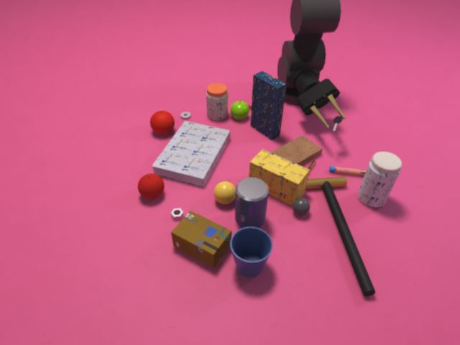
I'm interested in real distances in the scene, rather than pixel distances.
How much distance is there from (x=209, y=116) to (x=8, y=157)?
60.3 cm

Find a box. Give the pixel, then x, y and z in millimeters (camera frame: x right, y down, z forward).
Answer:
[267, 104], at (109, -196, 1022)

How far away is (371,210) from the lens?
887 millimetres

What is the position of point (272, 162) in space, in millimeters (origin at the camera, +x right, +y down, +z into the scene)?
(108, -24, 892)

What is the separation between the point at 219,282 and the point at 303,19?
0.740m

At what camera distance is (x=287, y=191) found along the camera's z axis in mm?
877

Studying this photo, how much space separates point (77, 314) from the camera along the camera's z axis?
693 mm

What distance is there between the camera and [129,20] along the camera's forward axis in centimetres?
176.0

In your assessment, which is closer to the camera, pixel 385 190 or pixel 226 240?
pixel 226 240

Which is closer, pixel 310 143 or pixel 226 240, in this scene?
pixel 226 240

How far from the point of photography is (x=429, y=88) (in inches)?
51.79

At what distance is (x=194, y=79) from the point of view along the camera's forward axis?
134.9 centimetres

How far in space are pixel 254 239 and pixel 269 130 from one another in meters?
0.413

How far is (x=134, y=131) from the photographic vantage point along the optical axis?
111.5 centimetres

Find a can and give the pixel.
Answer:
[251,202]

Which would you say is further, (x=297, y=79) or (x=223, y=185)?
(x=297, y=79)

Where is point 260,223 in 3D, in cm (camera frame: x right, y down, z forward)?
(7.2, 12.1, 83.3)

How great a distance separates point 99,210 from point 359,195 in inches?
25.86

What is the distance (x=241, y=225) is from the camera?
83.5 cm
